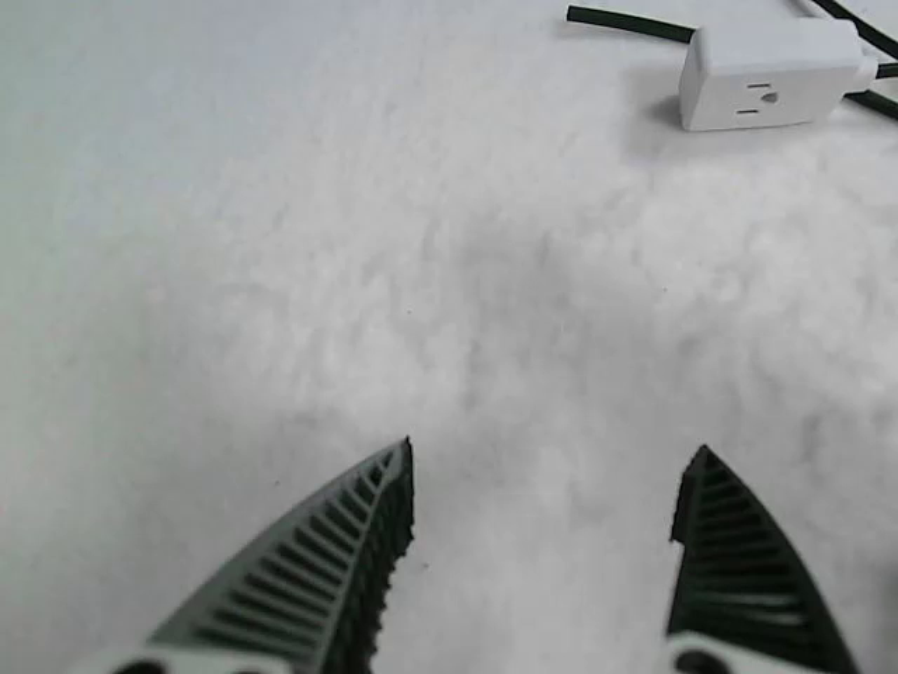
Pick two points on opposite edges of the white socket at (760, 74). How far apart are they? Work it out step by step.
Real size ≈ 5.4 cm
Opposite edges: (679, 82), (876, 64)
Size in pixels = √((876 - 679)² + (82 - 64)²) = 198 px
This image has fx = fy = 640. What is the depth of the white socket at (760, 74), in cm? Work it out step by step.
Distance from the camera = focal length · real size / size in pixels = 640 · 5.4 / 198 = 17.5 cm
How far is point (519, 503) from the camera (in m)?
0.16
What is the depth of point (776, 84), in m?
0.18
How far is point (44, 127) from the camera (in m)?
0.21
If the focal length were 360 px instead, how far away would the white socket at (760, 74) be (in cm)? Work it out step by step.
Distance from the camera = focal length · real size / size in pixels = 360 · 5.4 / 198 = 9.8 cm
